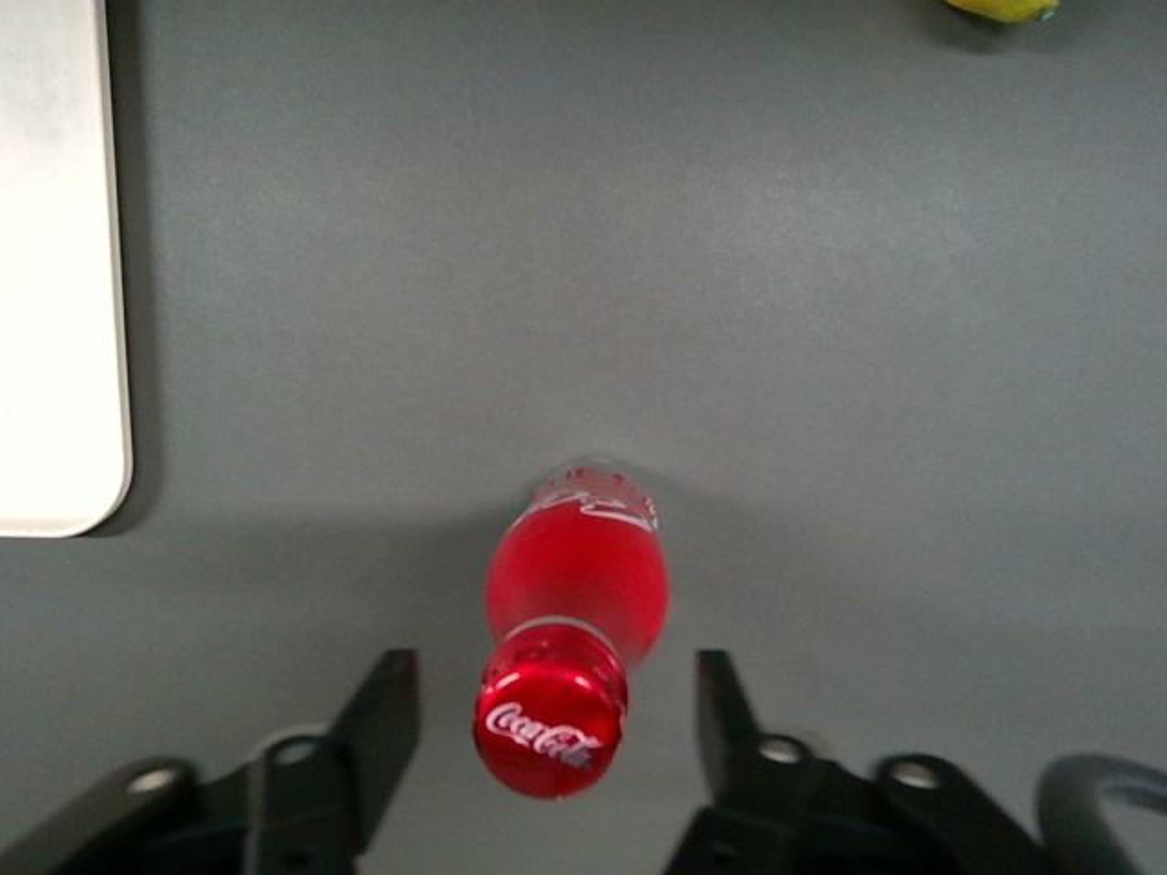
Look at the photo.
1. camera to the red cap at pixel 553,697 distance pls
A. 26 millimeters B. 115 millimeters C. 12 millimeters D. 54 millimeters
B
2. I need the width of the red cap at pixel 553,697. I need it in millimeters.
24 millimeters
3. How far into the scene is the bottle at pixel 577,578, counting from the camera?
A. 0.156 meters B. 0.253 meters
A
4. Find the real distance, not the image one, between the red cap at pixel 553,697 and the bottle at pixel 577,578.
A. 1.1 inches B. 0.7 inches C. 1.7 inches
C
